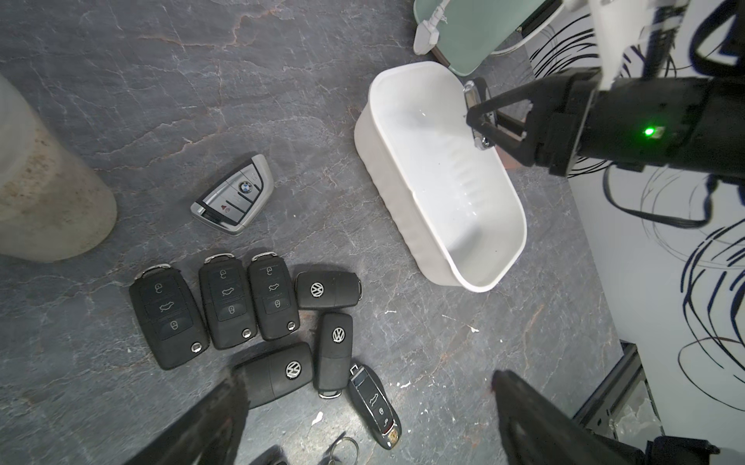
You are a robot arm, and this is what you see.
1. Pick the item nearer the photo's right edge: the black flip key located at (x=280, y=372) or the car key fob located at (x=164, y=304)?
the black flip key
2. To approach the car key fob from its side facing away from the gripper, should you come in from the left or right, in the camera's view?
left
